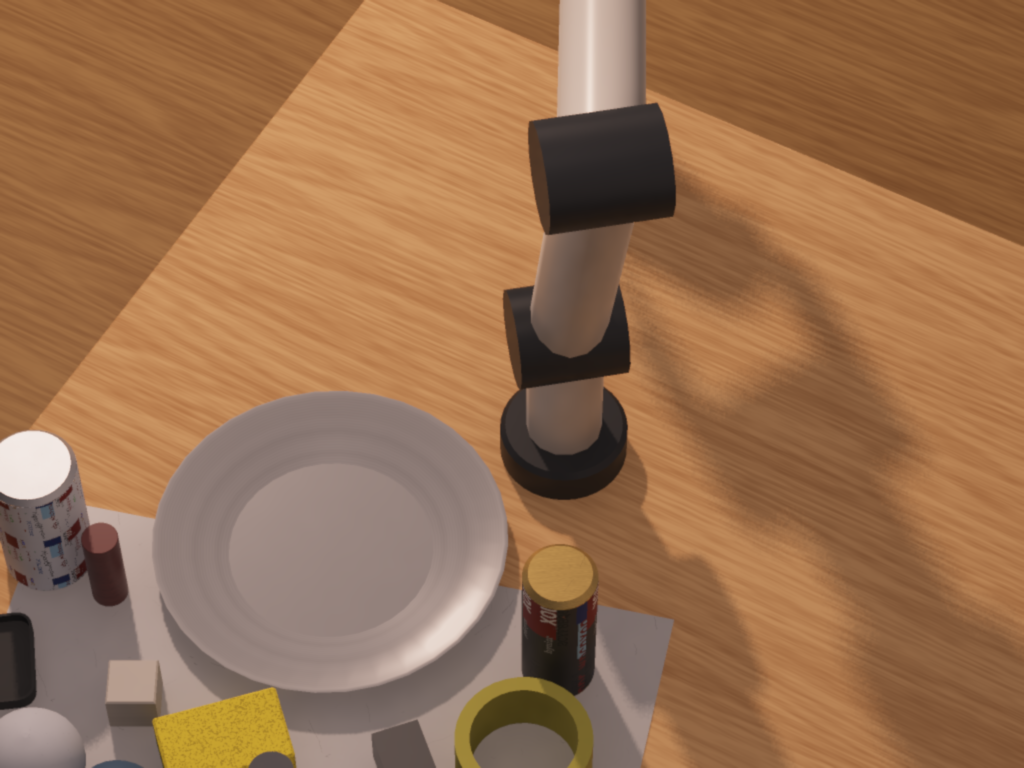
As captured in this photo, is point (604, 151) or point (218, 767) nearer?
point (604, 151)

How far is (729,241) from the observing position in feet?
8.07

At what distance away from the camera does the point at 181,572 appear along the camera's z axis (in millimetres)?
2262

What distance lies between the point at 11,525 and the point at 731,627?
1.727 ft

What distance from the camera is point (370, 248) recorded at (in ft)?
8.05

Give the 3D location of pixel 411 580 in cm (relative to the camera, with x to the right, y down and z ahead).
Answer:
(-7.4, 14.5, 227.2)

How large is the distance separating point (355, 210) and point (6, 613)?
45.4cm

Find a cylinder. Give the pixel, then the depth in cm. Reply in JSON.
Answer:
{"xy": [104, 564], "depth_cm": 221.5}

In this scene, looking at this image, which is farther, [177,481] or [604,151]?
[177,481]

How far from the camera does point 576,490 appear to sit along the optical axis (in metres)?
2.30

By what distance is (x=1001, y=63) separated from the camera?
11.255 feet

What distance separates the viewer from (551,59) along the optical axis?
256.9cm

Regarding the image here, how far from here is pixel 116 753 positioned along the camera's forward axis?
2194mm

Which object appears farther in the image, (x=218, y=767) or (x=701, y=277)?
(x=701, y=277)

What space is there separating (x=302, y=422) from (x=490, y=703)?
29.8 centimetres

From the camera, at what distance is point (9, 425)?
3.15 meters

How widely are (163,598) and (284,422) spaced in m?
0.18

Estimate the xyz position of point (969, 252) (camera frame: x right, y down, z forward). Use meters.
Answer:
(0.364, -0.105, 2.453)
